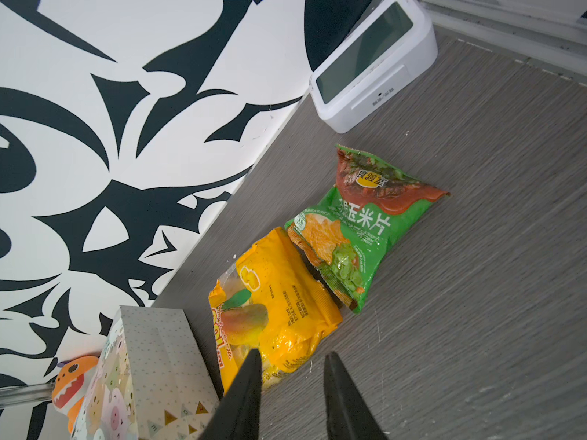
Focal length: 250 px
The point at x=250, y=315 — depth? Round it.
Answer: Estimated at 28 centimetres.
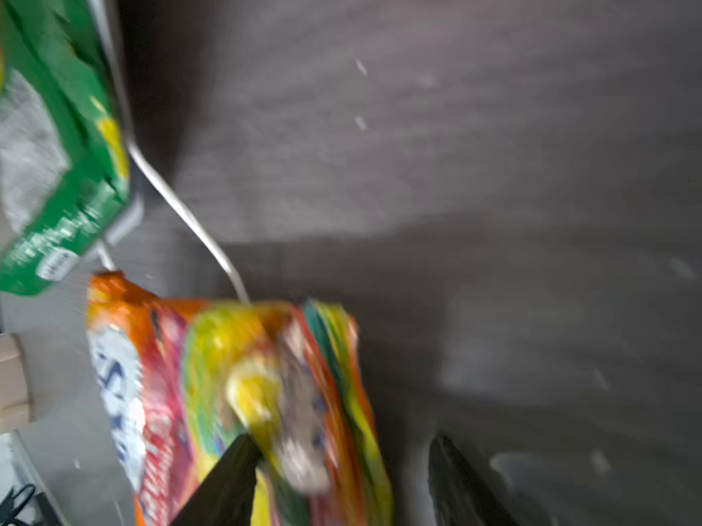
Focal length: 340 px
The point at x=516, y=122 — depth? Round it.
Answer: Estimated at 8 centimetres.
